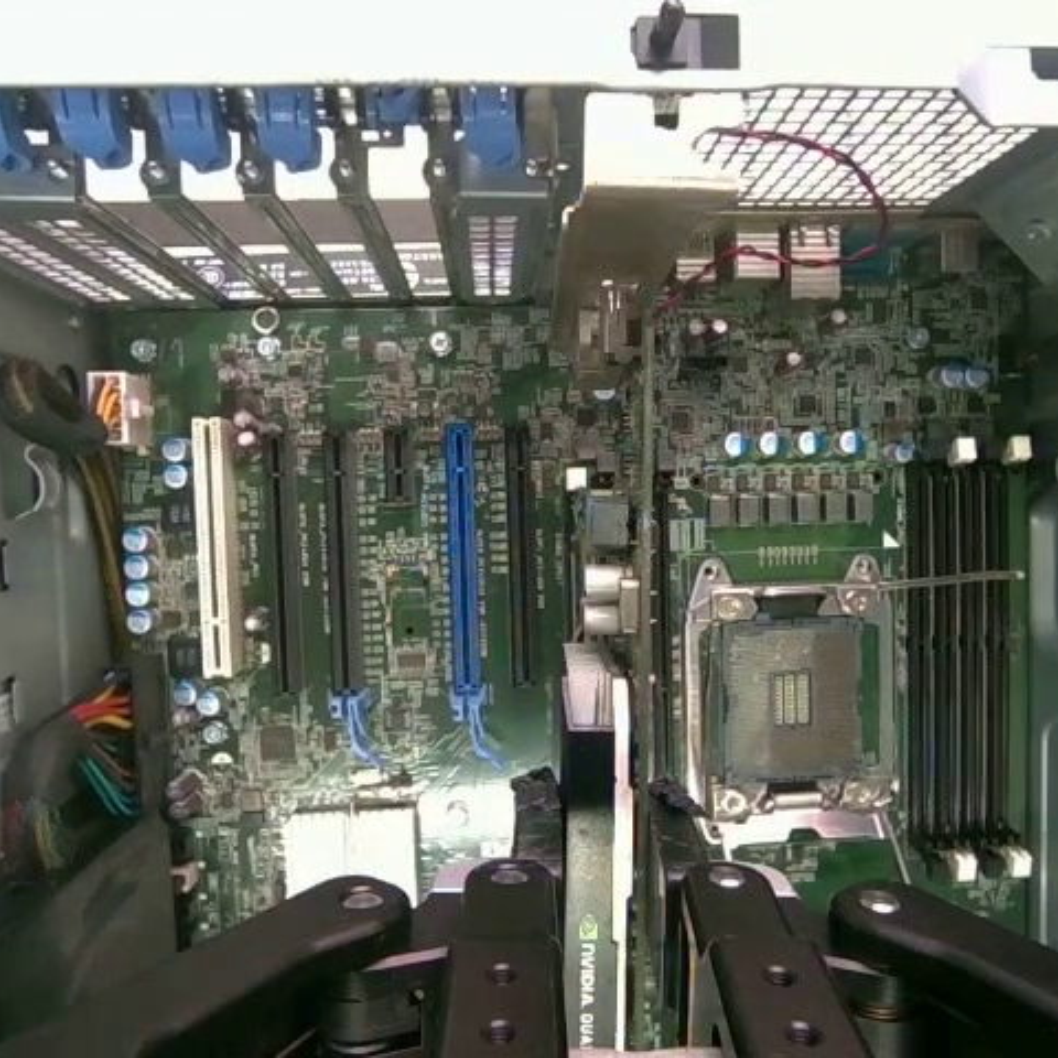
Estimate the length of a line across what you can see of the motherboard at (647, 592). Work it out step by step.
Actual size ≈ 31.5 cm
Edges: (128, 601), (1021, 586)
Size in the image = sqrt((1021 - 128)^2 + (601 - 586)^2) = 893 px
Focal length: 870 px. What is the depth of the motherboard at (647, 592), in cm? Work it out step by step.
Distance from the camera = focal length * actual size / size in the image = 870 * 31.5 / 893 = 30.7 cm
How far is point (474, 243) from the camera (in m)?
0.228
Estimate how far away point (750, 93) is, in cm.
16.1
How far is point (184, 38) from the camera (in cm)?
14.6
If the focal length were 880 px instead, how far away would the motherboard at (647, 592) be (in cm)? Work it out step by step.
Distance from the camera = focal length * actual size / size in the image = 880 * 31.5 / 893 = 31.0 cm
